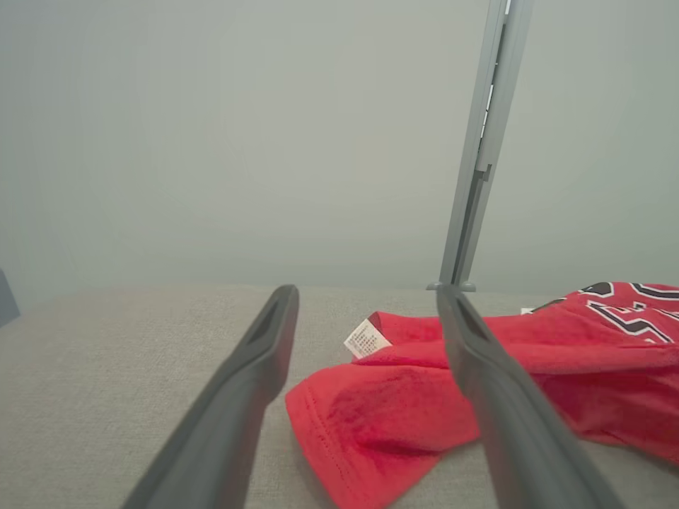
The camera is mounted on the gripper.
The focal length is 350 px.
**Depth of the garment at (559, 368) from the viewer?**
21.6 centimeters.

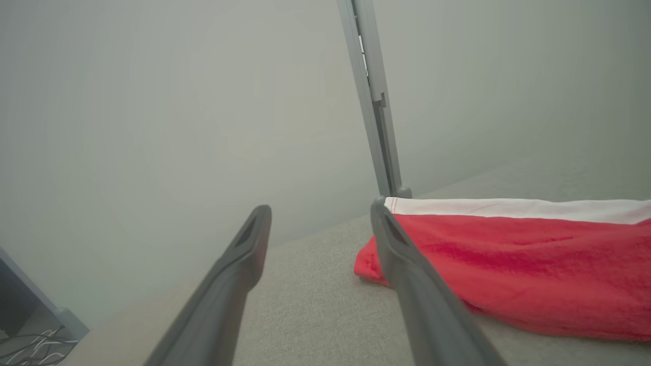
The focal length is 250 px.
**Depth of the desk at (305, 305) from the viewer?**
25.3 centimeters.

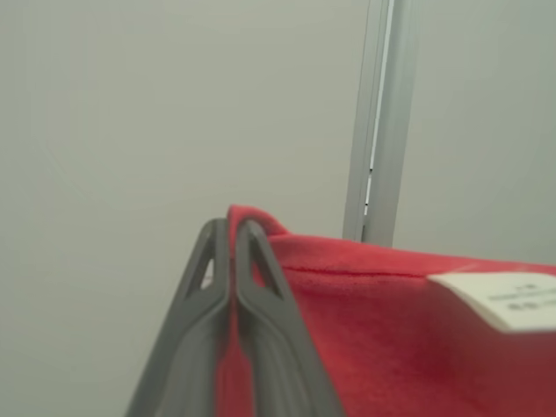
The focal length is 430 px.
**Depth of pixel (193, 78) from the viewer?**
49.9 centimeters.

